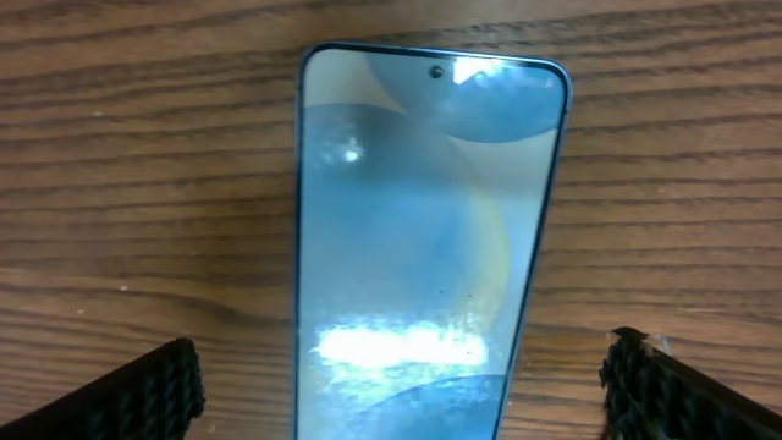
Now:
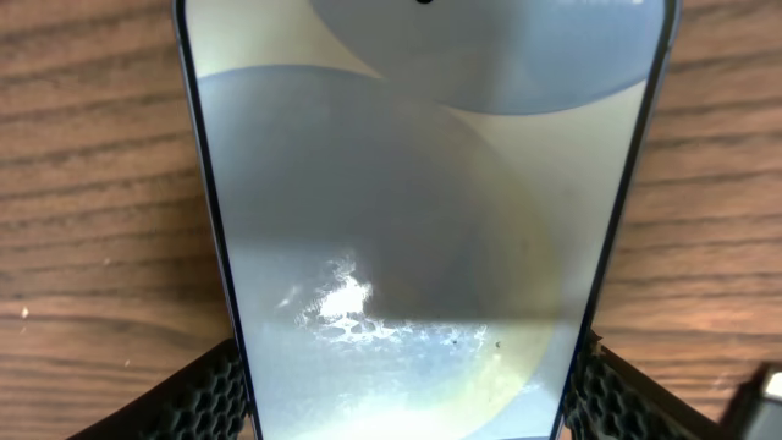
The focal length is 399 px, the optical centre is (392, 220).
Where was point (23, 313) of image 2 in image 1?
[122, 288]
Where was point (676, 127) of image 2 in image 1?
[559, 193]
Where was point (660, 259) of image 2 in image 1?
[557, 275]
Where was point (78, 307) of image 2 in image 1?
[164, 286]
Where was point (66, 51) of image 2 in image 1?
[205, 121]
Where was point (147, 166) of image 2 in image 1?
[237, 192]
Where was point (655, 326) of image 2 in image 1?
[557, 323]
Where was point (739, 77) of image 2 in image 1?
[591, 168]
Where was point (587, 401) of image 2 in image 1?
on the gripper
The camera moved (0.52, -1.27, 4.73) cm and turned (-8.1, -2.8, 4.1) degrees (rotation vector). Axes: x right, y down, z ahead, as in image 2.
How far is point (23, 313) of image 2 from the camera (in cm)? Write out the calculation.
In image 1: (122, 288)
Lens distortion: small
Corrected for the turn = (122, 288) rotated by (8.1, 2.8, -4.1) degrees = (157, 247)
Disparity in x = 157 - 23 = 134 px
Pixels from centre = 157 - 392 = -235 px
Depth = (focal length * move right - pixels from centre * move ahead) / disparity = (399 * 0.52 - (-235) * 4.73) / 134 = (207.48 - (-1111.55)) / 134 = 1319.03 / 134 = 9.8 cm
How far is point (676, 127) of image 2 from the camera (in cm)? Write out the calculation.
In image 1: (559, 193)
Lens distortion: small
Corrected for the turn = (559, 193) rotated by (8.1, 2.8, -4.1) degrees = (582, 121)
Disparity in x = 582 - 676 = -94 px
Pixels from centre = 582 - 392 = 190 px
Depth = (focal length * move right - pixels from centre * move ahead) / disparity = (399 * 0.52 - 190 * 4.73) / (-94) = (207.48 - 898.7) / (-94) = -691.22 / (-94) = 7.4 cm
